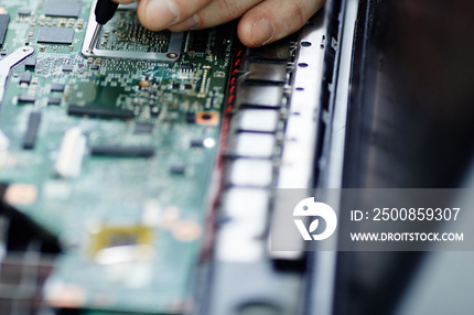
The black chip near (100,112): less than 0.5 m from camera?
Yep.
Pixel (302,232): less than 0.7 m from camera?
Yep.
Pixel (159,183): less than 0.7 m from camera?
Yep.
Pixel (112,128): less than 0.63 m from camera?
Yep.
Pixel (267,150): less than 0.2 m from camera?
Nope.
